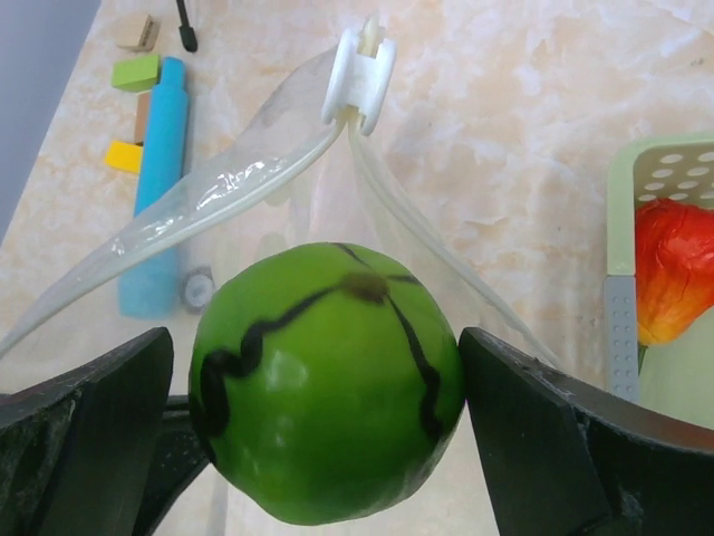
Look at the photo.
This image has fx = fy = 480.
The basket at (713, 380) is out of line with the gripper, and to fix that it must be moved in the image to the left.
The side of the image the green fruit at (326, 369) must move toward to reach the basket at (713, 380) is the right.
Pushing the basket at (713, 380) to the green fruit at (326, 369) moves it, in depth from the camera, closer
